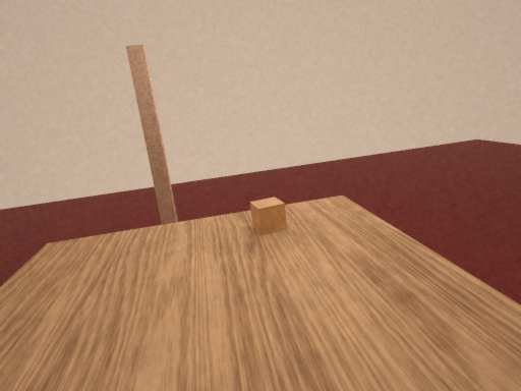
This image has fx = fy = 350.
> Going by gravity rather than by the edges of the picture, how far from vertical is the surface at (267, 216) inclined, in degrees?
0
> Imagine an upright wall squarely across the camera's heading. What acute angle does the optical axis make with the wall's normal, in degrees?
16
